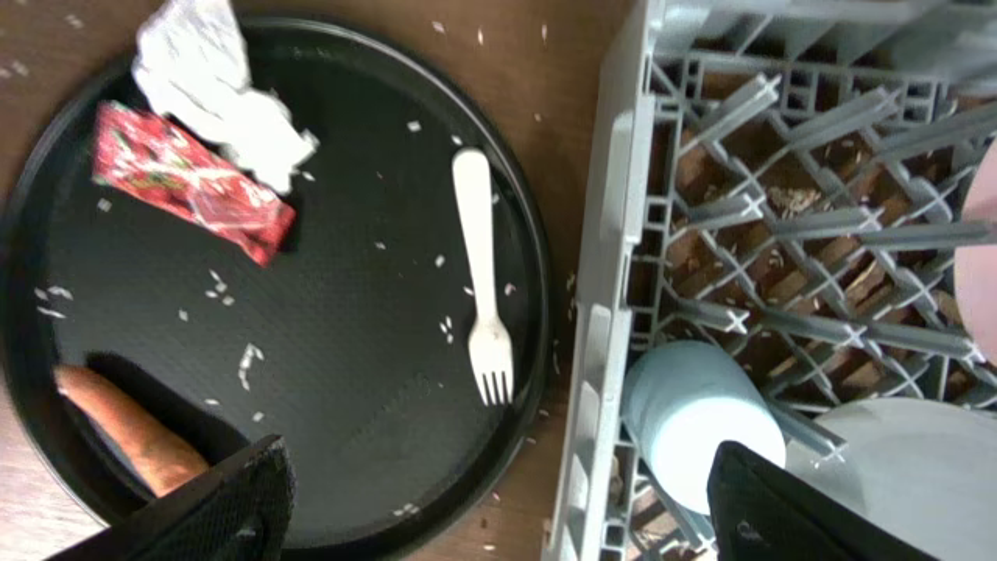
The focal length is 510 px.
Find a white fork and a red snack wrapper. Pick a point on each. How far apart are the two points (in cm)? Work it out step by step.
White fork: at (489, 345), depth ≈ 31.1 cm
Red snack wrapper: at (153, 162), depth ≈ 32.3 cm
Difference in the image plane ≈ 24.6 cm
Depth difference = 32.3 − 31.1 = 1.2 cm
Distance = √(difference in the image plane² + depth difference²) = √(24.6² + 1.2²) = 24.6 cm
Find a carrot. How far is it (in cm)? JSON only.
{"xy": [167, 462], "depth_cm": 31.3}
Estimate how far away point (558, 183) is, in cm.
32.4
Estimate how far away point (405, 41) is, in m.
0.326
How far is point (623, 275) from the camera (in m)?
0.230
